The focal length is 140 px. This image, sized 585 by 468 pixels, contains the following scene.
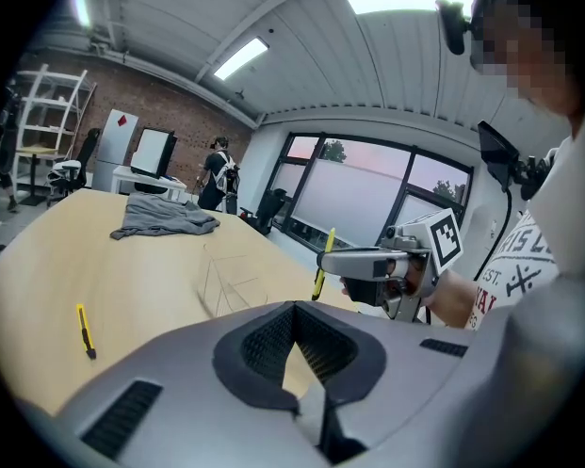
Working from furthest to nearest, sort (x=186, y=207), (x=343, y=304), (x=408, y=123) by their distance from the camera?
1. (x=408, y=123)
2. (x=186, y=207)
3. (x=343, y=304)

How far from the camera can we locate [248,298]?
0.259 m

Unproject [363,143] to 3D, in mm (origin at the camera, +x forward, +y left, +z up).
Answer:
(2125, -1254, 1615)

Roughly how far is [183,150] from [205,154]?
562mm

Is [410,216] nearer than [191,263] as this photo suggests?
No

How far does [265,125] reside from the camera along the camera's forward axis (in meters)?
3.231

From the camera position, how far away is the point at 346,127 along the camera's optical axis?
207.8 centimetres

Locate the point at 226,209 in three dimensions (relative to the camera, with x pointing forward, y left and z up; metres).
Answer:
(1.722, 0.848, 0.315)

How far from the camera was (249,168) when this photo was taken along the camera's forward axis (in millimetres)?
3403

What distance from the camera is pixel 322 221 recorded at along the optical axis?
2.528 metres

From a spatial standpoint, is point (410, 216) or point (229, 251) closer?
point (229, 251)

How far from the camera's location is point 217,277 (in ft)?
0.758

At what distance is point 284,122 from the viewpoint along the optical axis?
280.9 centimetres

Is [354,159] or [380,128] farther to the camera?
[354,159]

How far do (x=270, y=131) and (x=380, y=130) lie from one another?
2.522m

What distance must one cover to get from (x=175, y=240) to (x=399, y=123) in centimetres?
268.6

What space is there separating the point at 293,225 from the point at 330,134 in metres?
2.044

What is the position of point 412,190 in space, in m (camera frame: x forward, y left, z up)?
(1.641, -1.720, 0.625)

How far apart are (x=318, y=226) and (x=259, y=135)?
2.963 m

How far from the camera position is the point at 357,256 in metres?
0.148

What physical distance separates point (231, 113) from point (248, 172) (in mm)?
1609

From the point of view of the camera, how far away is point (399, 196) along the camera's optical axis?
68.19 inches

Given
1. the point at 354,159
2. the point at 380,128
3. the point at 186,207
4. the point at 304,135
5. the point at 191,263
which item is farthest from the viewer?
the point at 304,135
